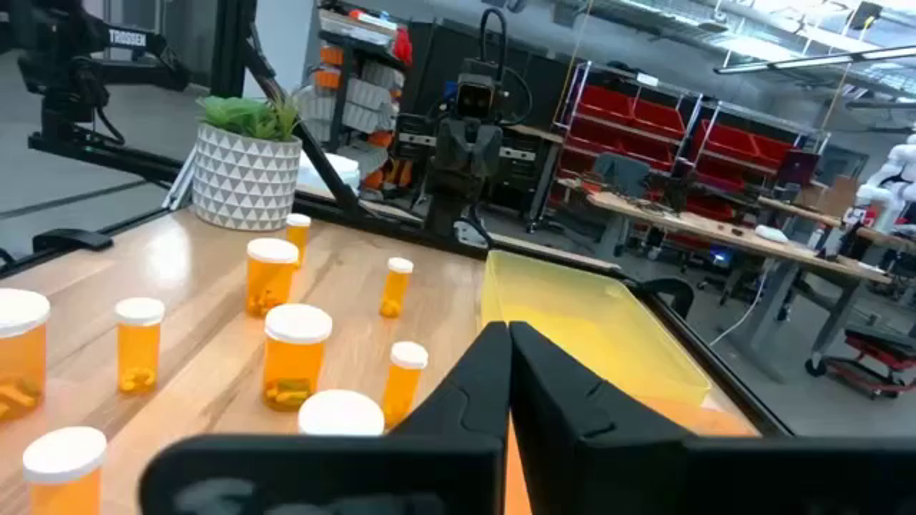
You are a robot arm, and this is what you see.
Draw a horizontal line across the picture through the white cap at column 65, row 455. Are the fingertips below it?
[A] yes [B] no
[B] no
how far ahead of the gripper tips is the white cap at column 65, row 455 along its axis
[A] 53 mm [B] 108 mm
[A] 53 mm
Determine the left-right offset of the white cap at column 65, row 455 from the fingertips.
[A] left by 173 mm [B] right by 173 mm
[A] left by 173 mm
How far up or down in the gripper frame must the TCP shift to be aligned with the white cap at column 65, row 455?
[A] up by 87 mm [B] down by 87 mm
[B] down by 87 mm
